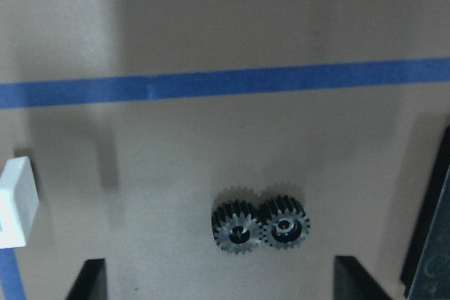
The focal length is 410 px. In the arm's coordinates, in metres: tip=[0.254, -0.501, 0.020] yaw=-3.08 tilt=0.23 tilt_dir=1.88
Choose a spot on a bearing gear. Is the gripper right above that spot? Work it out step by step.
Bearing gear: pixel (285, 223)
Spot straight below the gripper: (212, 239)
Error right in the image ≈ 0.032 m
Error up in the image ≈ 0.006 m
Image right, in the arm's axes = (cos(yaw), sin(yaw)) = (cos(-3.08), sin(-3.08)) = (-0.998, -0.062)
Image up, in the arm's axes = (-sin(yaw), cos(yaw)) = (0.062, -0.998)
Move = error right × image right + error up × image up = 0.032 × (-0.998, -0.062) + 0.006 × (0.062, -0.998) = (-0.032, -0.008) m
New position = tip + move = (0.254, -0.501) + (-0.032, -0.008) = (0.222, -0.509) m
Length of the move = √((-0.032)² + (-0.008)²) = 0.033 m
Lined up (within 0.02 m)? 0.033 ≥ 0.02, so no
